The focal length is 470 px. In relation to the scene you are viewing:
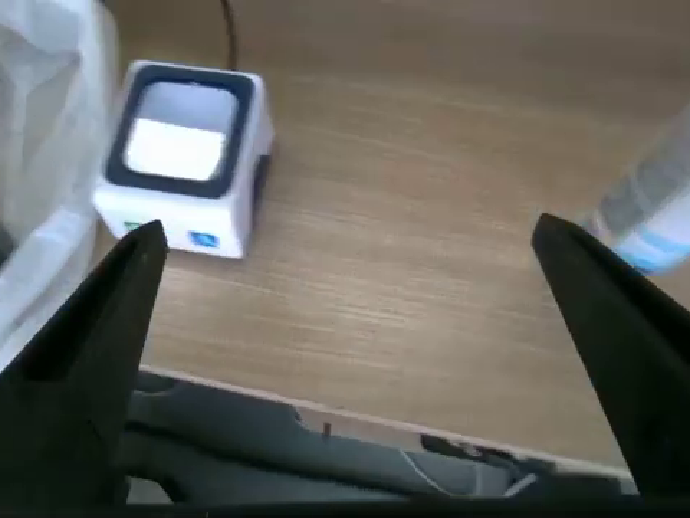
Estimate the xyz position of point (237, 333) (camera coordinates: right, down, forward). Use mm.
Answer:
(-73, 50, 315)

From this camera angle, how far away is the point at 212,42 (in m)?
0.430

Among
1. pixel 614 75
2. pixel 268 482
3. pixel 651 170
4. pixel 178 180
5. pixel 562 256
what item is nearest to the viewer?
pixel 562 256

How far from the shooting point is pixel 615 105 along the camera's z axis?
431mm

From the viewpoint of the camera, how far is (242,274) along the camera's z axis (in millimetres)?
332

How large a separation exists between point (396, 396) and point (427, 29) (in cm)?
35.5

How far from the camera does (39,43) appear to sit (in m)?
0.361

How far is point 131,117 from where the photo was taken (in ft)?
0.990

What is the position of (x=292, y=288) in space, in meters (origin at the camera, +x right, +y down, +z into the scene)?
(-0.037, 0.021, 0.331)

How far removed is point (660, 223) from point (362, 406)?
19.0 centimetres

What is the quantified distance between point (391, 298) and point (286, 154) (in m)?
0.146

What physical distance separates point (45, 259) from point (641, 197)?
341 mm

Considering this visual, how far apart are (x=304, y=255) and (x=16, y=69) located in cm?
29.9

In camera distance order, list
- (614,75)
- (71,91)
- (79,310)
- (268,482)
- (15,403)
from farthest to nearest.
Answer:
(268,482)
(614,75)
(71,91)
(79,310)
(15,403)

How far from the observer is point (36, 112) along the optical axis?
1.223 feet

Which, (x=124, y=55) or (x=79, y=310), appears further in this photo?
(x=124, y=55)

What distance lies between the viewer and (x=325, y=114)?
0.405 m

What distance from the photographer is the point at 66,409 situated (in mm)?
73

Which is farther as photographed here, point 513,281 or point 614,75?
point 614,75

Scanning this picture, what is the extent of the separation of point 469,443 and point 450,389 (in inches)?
1.35

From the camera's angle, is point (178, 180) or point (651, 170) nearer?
point (651, 170)

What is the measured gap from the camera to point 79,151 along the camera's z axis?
12.40 inches

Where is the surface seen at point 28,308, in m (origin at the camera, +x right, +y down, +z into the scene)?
(-0.204, 0.032, 0.287)
